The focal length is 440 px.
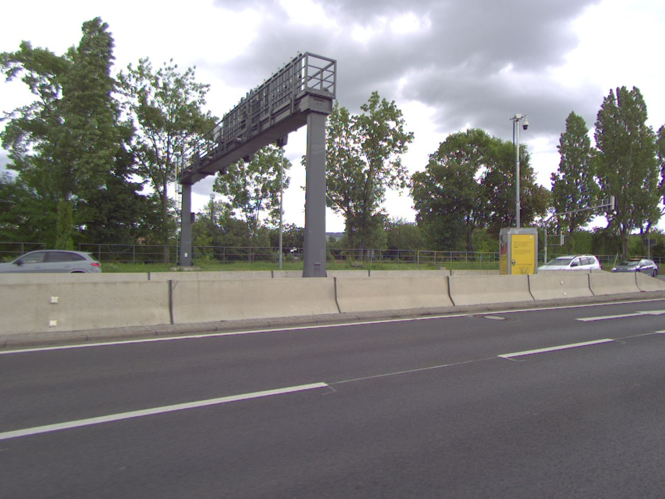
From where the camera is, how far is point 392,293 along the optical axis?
10.7 m

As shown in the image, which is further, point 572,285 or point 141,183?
point 141,183

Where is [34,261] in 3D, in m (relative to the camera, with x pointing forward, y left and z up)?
(11.75, 8.03, -0.32)

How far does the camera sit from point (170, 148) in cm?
3137

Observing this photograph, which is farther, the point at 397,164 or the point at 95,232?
the point at 397,164

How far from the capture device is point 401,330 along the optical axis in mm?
7914

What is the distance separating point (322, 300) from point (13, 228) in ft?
87.5

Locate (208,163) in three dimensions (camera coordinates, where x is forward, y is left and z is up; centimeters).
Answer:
(2123, 599, 395)

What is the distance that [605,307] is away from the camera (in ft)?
40.1

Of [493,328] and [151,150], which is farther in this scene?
[151,150]

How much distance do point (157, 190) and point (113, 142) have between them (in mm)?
7063

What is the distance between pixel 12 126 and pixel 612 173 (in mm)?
57918

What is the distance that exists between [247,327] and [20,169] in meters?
29.8

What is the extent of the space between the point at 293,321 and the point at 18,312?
14.6ft

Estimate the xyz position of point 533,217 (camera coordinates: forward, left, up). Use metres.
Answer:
(51.07, -22.79, 3.47)

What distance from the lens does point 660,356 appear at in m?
6.63

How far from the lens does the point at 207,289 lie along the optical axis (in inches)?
325

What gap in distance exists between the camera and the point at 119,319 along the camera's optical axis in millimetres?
7336

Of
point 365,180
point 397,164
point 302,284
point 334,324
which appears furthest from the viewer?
point 397,164

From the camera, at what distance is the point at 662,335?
329 inches

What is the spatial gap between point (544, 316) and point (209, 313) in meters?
7.22

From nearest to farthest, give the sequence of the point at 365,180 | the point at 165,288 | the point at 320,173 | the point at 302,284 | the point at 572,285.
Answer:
1. the point at 165,288
2. the point at 302,284
3. the point at 320,173
4. the point at 572,285
5. the point at 365,180

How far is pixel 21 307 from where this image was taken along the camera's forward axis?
6.70 m
